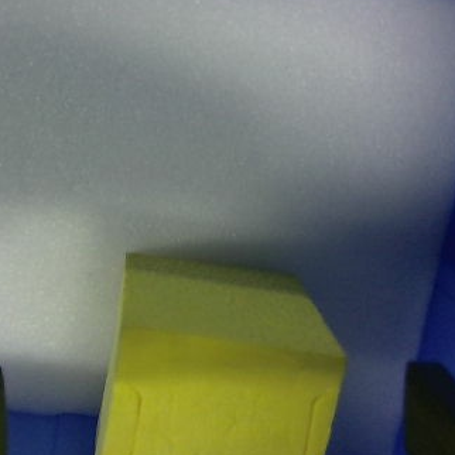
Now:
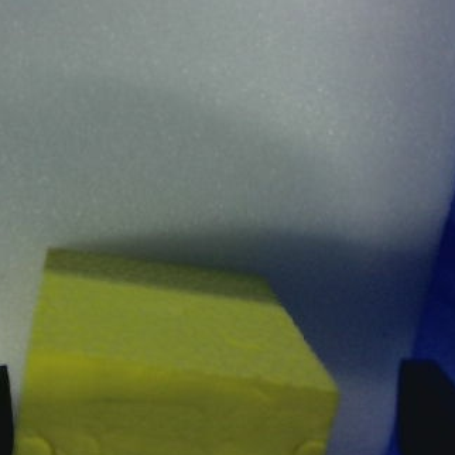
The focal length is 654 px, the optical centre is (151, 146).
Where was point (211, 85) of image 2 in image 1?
[251, 124]
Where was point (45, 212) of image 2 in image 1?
[123, 225]
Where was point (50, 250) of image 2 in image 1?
[127, 254]
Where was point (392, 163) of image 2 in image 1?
[399, 183]
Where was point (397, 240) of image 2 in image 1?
[406, 245]
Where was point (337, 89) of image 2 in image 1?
[353, 125]
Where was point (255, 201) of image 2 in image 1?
[288, 215]
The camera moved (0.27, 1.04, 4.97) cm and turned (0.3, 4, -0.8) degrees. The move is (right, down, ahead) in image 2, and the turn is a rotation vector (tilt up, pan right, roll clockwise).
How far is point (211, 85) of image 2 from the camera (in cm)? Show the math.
In image 1: (251, 124)
Lens distortion: small
Without the rotation = (251, 124) rotated by (-0.3, -4, 0.8) degrees = (205, 129)
Parallax in y = 129 - 85 = 44 px
Pixels from centre = 129 - 146 = -17 px
Depth = (focal length * move down - pixels from centre * move ahead) / parallax = (654 * 1.04 - (-17) * 4.97) / 44 = (680.16 - (-84.49)) / 44 = 764.65 / 44 = 17.4 cm
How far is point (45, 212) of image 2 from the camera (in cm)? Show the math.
In image 1: (123, 225)
Lens distortion: small
Without the rotation = (123, 225) rotated by (-0.3, -4, 0.8) degrees = (76, 228)
Parallax in x = 76 - 45 = 31 px
Pixels from centre = 76 - 151 = -75 px
Depth = (focal length * move right - pixels from centre * move ahead) / parallax = (654 * 0.27 - (-75) * 4.97) / 31 = (176.58 - (-372.75)) / 31 = 549.33 / 31 = 17.7 cm
